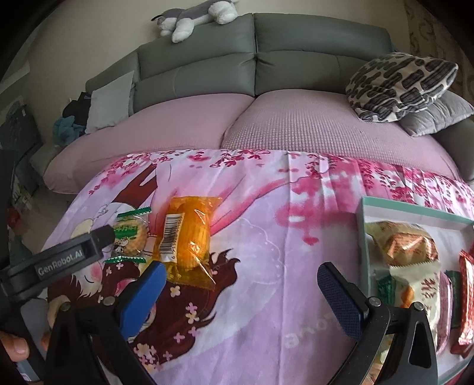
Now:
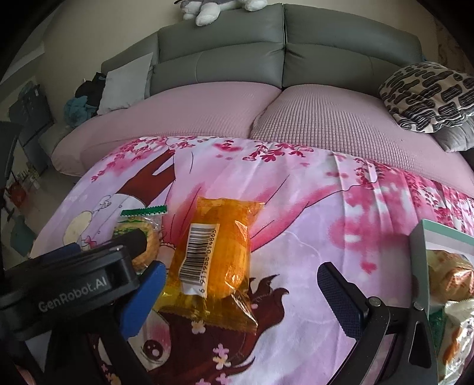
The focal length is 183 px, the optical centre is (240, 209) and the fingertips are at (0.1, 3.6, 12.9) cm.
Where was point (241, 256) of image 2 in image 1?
[200, 234]
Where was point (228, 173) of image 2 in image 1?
[197, 178]
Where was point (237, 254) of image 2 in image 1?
[196, 232]
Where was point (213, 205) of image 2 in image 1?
[182, 201]
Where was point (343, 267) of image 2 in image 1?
[286, 241]
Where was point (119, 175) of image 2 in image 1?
[112, 188]
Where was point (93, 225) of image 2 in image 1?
[95, 228]
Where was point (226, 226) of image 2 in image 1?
[189, 213]
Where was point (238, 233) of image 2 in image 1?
[198, 218]
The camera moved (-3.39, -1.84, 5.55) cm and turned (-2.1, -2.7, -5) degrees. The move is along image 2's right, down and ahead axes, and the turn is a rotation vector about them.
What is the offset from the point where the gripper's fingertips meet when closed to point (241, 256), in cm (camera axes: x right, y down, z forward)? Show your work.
Same point in image 1: (200, 234)
Lens distortion: small
Corrected for the turn = (200, 234) rotated by (2.1, 2.7, 5) degrees = (207, 224)
Shift in x = 207 - 241 = -34 px
Pixels from centre = 207 - 240 = -33 px
Depth = (focal length × move right - pixels from centre × move ahead) / shift = (183 × (-3.39) - (-33) × 5.55) / (-34) = (-620.37 - (-183.15)) / (-34) = -437.22 / (-34) = 12.9 cm
Right of the camera ≈ 0.1 cm
Down from the camera ≈ 3.5 cm
Offset = (right, down, depth) - fingertips = (0.1, 3.5, 12.9) - (0.1, 3.6, 12.9) = (0.0, -0.1, 0.0) cm
Between the fingers? yes
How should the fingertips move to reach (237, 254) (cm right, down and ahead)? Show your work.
Same point in image 1: (196, 232)
Lens distortion: small
Corrected for the turn = (196, 232) rotated by (2.1, 2.7, 5) degrees = (204, 222)
Shift in x = 204 - 237 = -33 px
Pixels from centre = 204 - 240 = -36 px
Depth = (focal length × move right - pixels from centre × move ahead) / shift = (183 × (-3.39) - (-36) × 5.55) / (-33) = (-620.37 - (-199.8)) / (-33) = -420.57 / (-33) = 12.7 cm
Right of the camera = (x - centre x) × depth / focal length = (237 - 240) × 12.7 / 183 = -0.2 cm
Down from the camera = (y - centre y) × depth / focal length = (254 - 209) × 12.7 / 183 = 3.1 cm
Offset = (right, down, depth) - fingertips = (-0.2, 3.1, 12.7) - (0.1, 3.6, 12.9) = (-0.3, -0.5, -0.2) cm
Between the fingers? yes
